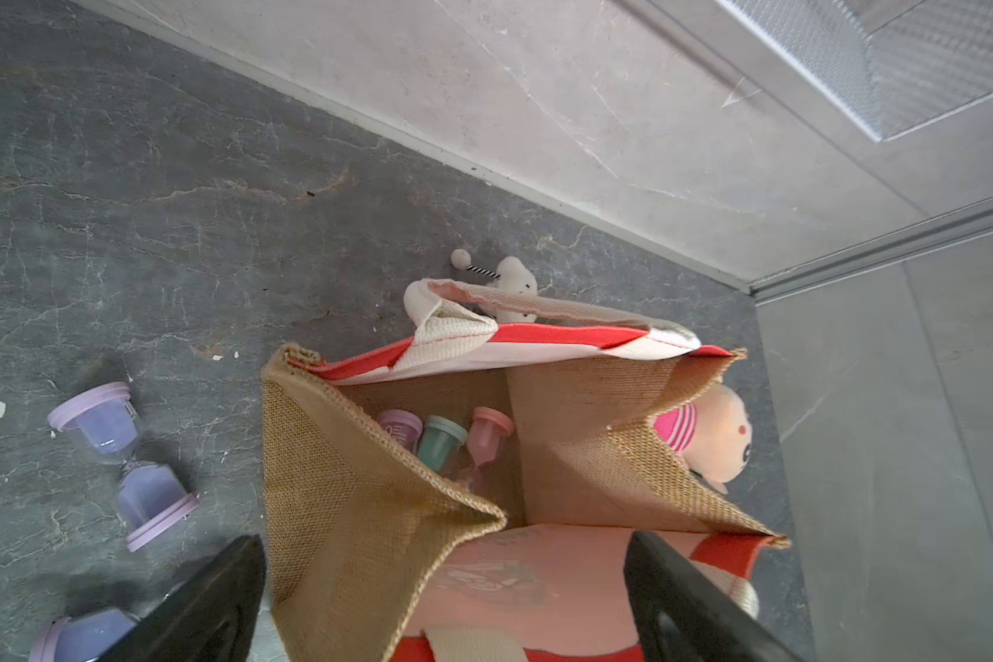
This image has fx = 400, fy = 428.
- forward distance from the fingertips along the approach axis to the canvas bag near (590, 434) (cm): 13.8
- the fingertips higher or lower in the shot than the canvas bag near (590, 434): lower
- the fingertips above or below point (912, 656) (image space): above
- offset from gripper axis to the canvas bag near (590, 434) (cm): right by 9.3 and down by 7.9
